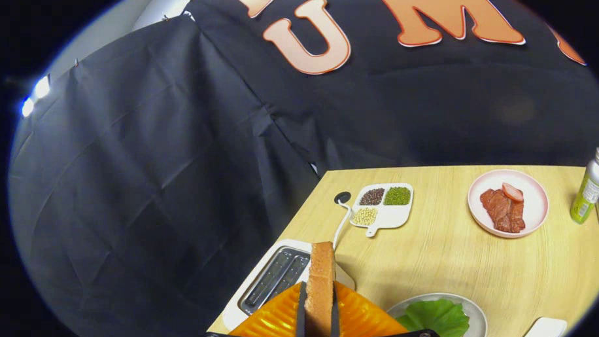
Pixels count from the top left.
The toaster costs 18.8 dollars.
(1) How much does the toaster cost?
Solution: 18.8 dollars
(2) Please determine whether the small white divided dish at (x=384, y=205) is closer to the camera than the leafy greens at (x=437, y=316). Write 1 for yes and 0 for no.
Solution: 0
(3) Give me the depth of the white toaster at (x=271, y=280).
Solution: 297 millimetres
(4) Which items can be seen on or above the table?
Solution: Toaster, bread slice, divided dish, plates, meat-like pieces, green leaf, bottle
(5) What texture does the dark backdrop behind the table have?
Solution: It looks like dark fabric with creases and folds.
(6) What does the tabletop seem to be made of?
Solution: Pale wood
